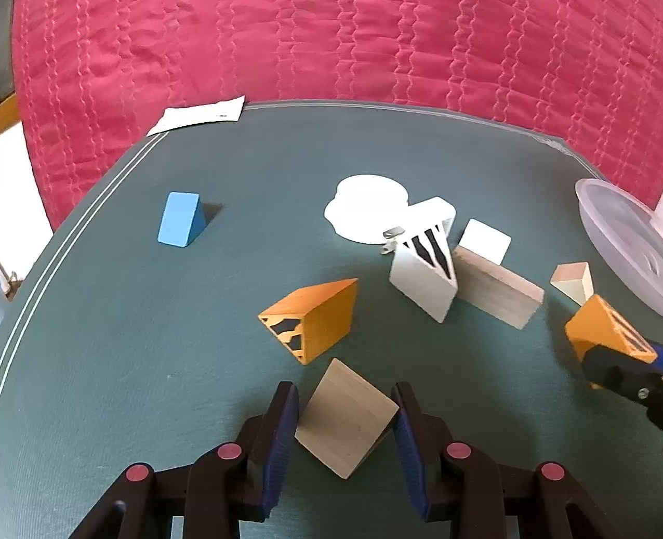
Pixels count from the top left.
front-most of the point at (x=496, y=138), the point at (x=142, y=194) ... point at (x=142, y=194)
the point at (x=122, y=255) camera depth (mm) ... 204
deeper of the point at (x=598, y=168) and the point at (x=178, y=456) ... point at (x=598, y=168)
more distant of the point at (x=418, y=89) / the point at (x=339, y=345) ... point at (x=418, y=89)
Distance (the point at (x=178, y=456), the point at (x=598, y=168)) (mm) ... 882
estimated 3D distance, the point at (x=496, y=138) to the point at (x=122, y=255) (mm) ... 505
